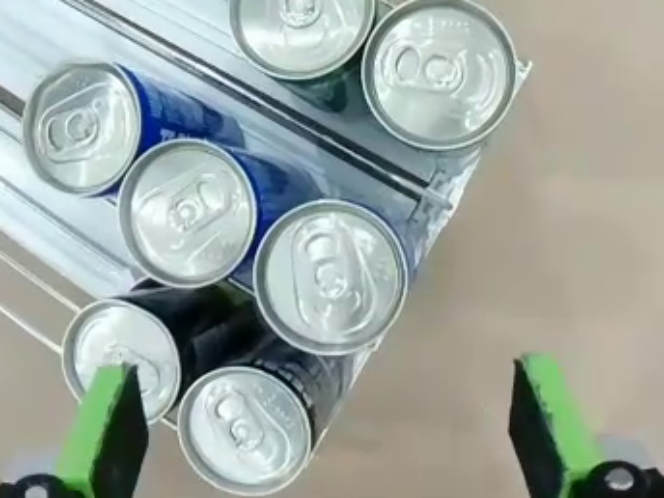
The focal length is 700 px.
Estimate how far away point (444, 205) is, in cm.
35.9
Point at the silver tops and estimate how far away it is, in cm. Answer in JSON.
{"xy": [332, 275], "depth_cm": 22.6}
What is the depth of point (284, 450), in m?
0.245
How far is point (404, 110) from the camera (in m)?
0.226
